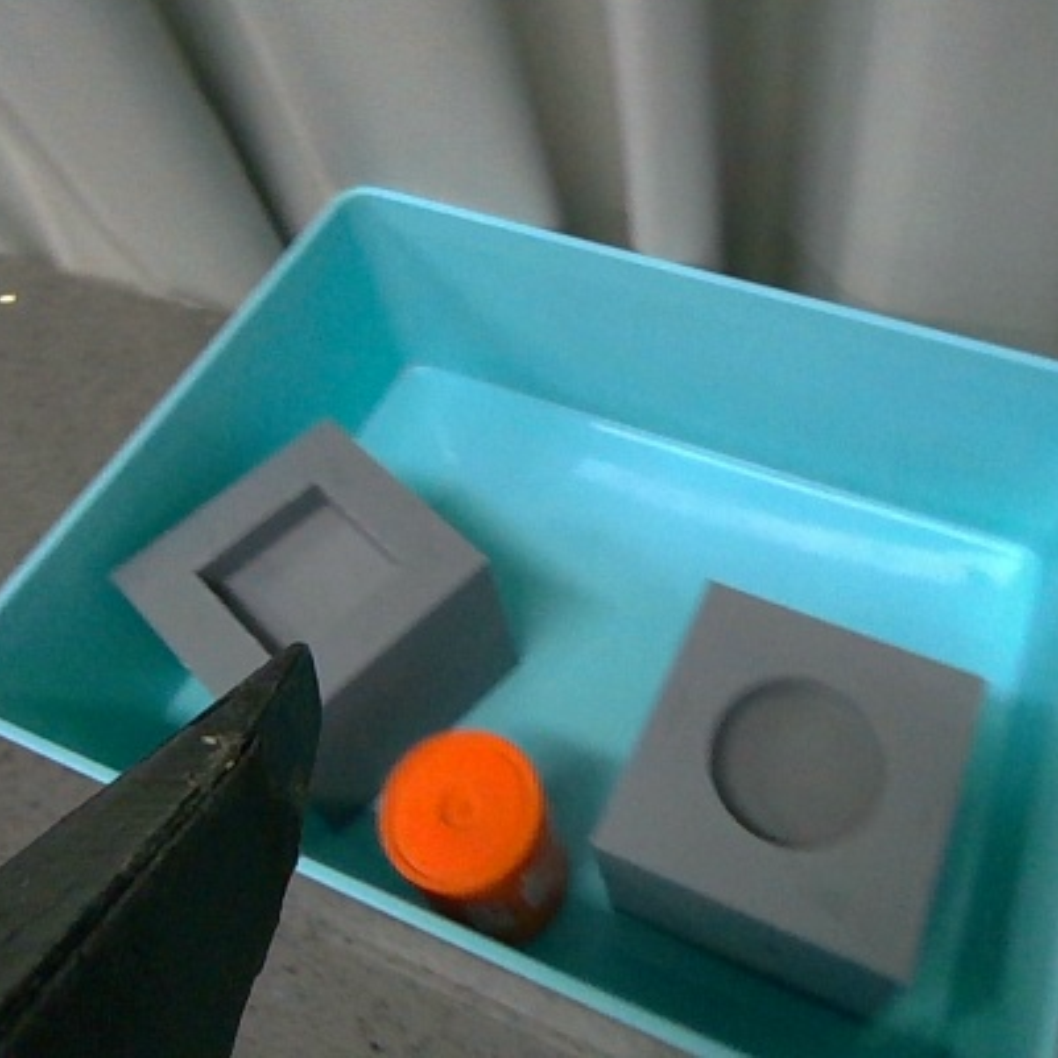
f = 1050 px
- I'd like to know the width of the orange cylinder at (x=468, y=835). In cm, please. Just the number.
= 4.3
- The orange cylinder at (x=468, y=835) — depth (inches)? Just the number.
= 11.4
